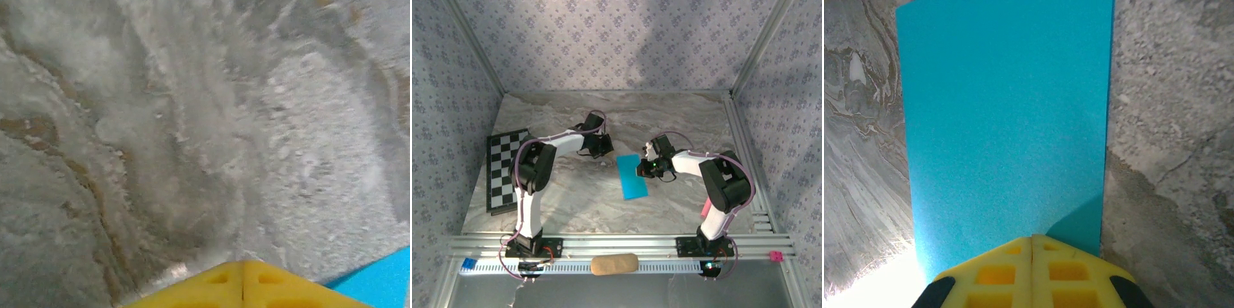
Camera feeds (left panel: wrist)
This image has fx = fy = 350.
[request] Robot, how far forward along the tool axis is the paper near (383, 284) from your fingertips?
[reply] Roughly 2.0 inches
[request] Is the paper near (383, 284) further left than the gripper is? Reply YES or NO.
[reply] NO
